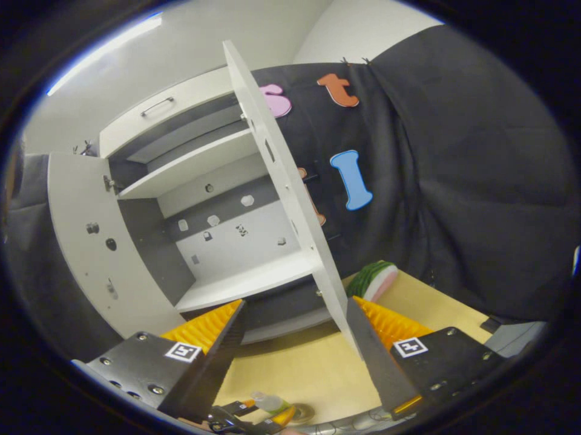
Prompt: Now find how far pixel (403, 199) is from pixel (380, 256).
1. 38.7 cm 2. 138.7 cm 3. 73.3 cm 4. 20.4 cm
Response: 1

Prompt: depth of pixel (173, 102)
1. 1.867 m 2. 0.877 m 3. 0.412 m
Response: 3

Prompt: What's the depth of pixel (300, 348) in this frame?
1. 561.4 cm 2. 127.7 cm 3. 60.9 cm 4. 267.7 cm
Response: 3

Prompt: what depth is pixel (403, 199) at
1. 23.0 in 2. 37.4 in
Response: 2

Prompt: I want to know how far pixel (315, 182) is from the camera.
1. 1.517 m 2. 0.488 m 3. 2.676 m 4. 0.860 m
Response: 4

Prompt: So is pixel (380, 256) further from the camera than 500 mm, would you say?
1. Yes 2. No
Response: 1

